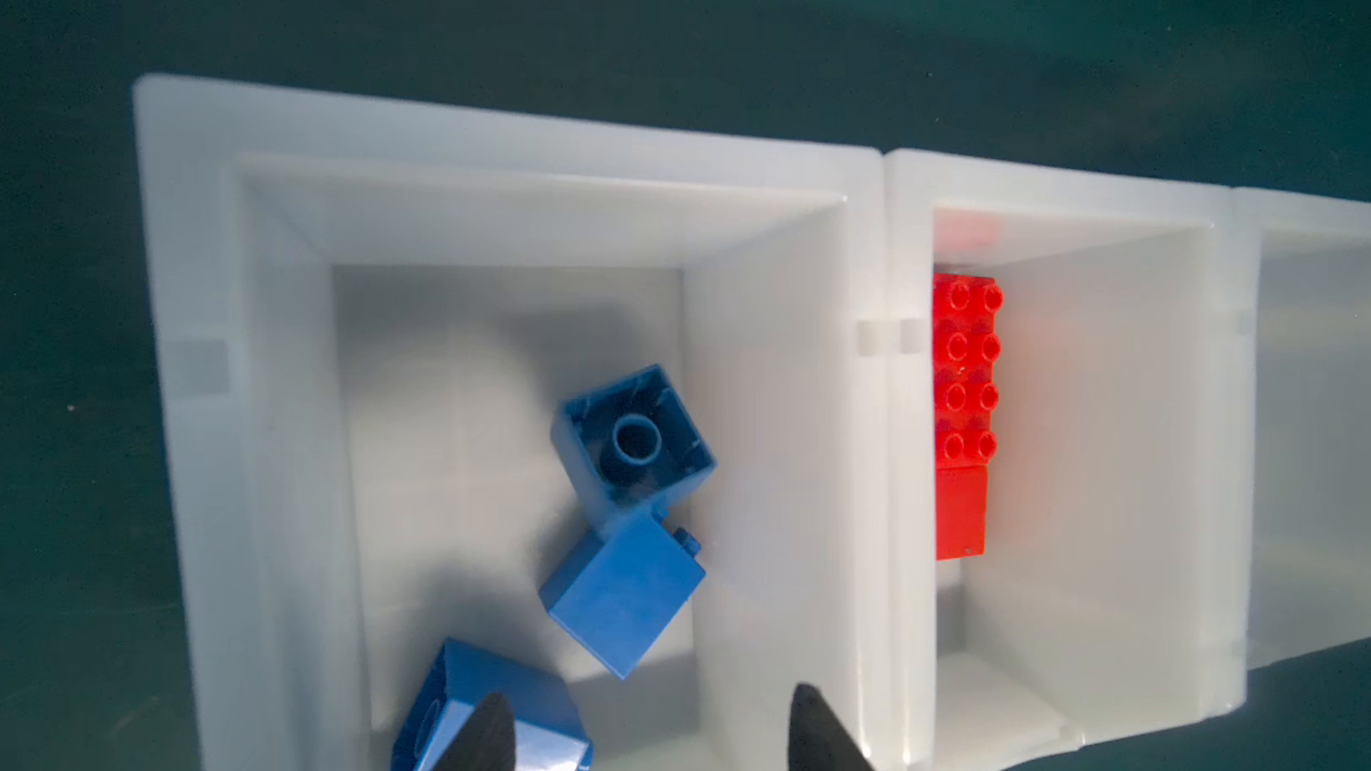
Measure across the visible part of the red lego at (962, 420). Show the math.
True span: about 9.6 cm
Edge pixels: (957, 557), (969, 276)
Span in the image = sqrt((969 - 957)^2 + (557 - 276)^2) = 281 px
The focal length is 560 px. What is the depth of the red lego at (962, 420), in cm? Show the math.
Distance from the camera = focal length * true span / span in the image = 560 * 9.6 / 281 = 19.1 cm
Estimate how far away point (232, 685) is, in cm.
7.8
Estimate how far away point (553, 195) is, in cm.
10.0
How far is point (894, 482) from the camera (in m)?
0.12
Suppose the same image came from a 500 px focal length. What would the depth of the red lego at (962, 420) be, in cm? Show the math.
Distance from the camera = focal length * true span / span in the image = 500 * 9.6 / 281 = 17.1 cm
